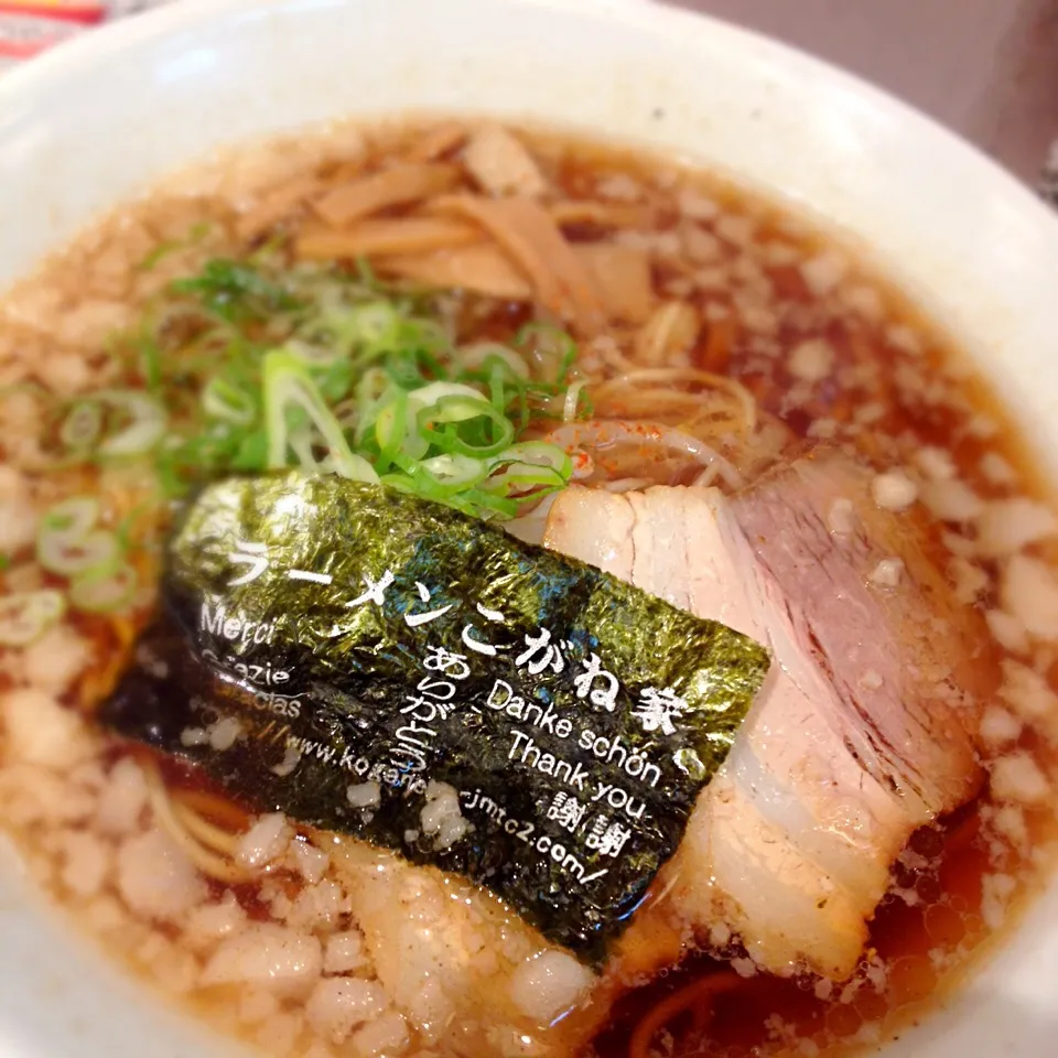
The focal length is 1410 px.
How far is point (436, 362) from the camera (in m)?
0.234
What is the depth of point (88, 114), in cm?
24.0
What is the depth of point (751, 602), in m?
0.191
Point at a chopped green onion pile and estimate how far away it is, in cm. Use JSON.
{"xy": [331, 391], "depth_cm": 22.7}
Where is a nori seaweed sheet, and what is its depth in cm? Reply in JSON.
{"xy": [436, 692], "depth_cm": 18.8}
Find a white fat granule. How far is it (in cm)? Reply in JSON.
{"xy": [267, 960], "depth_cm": 19.2}
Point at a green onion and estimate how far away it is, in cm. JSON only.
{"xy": [312, 406], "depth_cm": 22.1}
